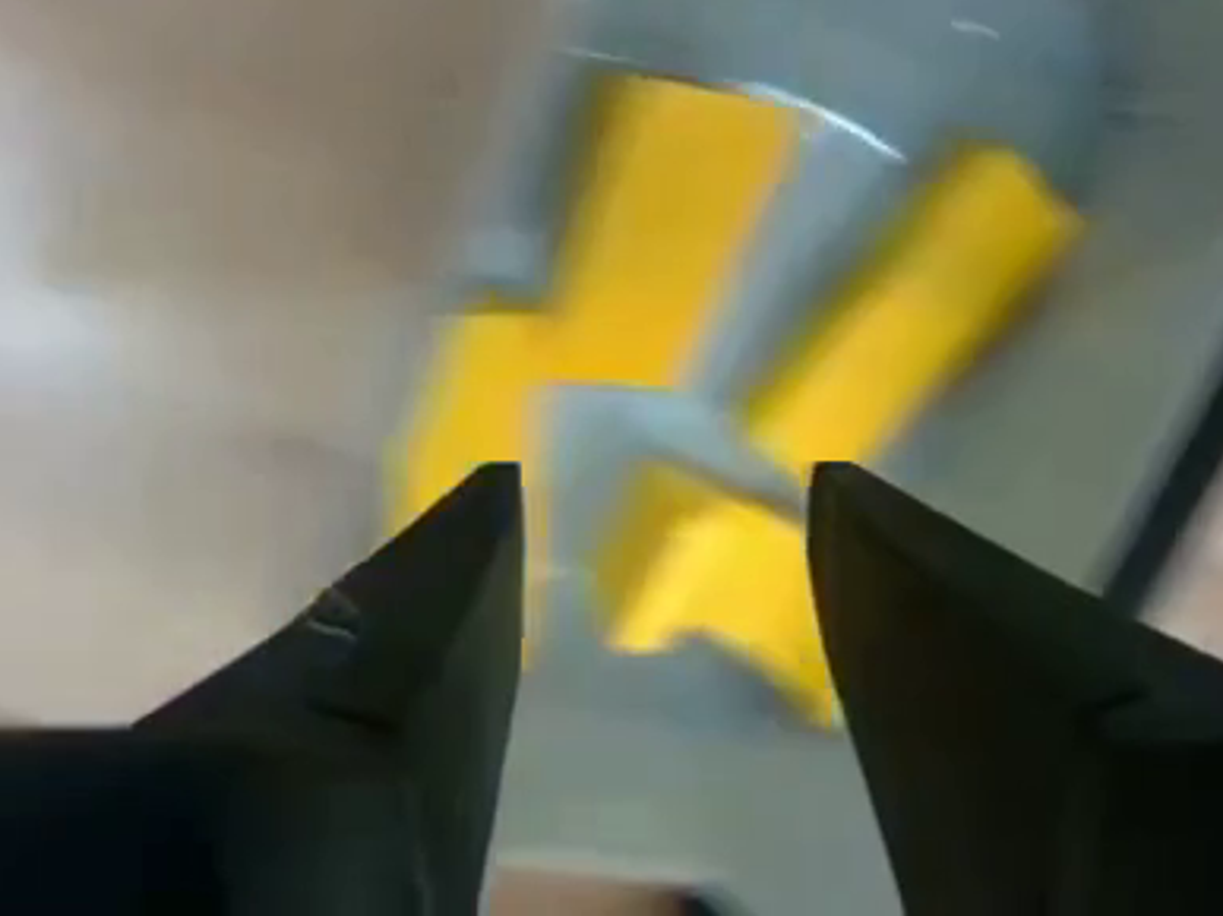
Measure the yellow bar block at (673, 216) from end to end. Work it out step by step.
True span ≈ 5.7 cm
Endpoints: (636, 383), (702, 91)
Apparent span = √((702 - 636)² + (383 - 91)²) = 299 px
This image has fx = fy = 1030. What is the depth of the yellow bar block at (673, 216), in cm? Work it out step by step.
Distance from the camera = focal length × true span / apparent span = 1030 × 5.7 / 299 = 19.6 cm
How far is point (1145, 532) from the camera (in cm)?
22.9
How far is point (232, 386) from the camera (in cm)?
19.0
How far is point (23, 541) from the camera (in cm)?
18.7
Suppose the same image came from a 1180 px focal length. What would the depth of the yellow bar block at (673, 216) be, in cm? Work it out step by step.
Distance from the camera = focal length × true span / apparent span = 1180 × 5.7 / 299 = 22.5 cm
